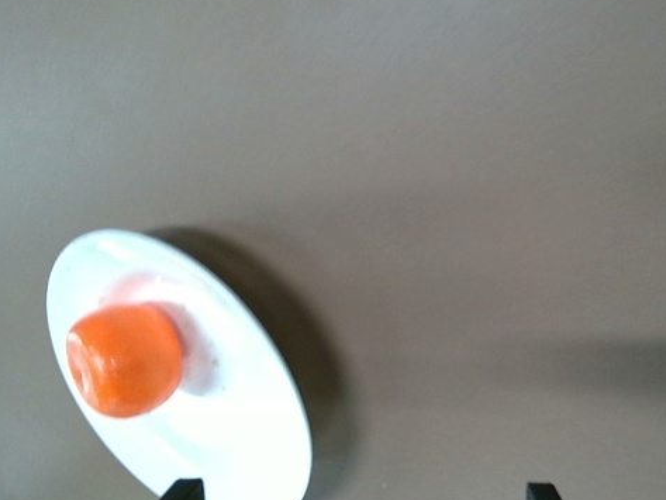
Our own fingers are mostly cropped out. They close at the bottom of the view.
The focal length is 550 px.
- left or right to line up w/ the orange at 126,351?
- left
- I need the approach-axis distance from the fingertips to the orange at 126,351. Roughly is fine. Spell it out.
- six inches
